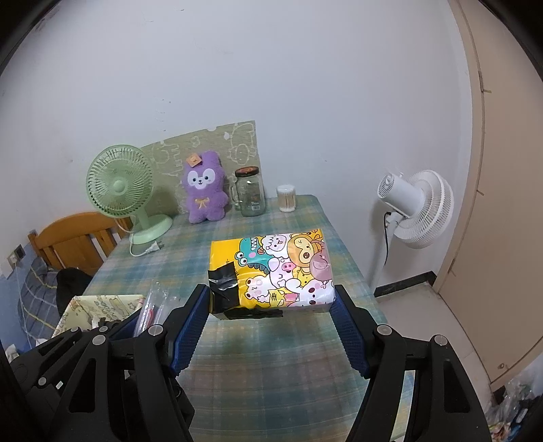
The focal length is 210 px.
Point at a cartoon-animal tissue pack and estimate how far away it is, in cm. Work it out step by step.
Location: (283, 272)
Edge pixels: (209, 281), (331, 269)
Size in pixels = √((331 - 209)² + (281 - 269)²) = 123 px
Actual size ≈ 7.2 cm
Depth = focal length × actual size / size in pixels = 210 × 7.2 / 123 = 12.3 cm
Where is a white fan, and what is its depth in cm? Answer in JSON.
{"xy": [421, 200], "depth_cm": 55.2}
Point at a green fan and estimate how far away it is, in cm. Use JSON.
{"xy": [119, 175], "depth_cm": 44.4}
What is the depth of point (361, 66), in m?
0.493
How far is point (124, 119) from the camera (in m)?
0.522
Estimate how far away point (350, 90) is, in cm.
54.5
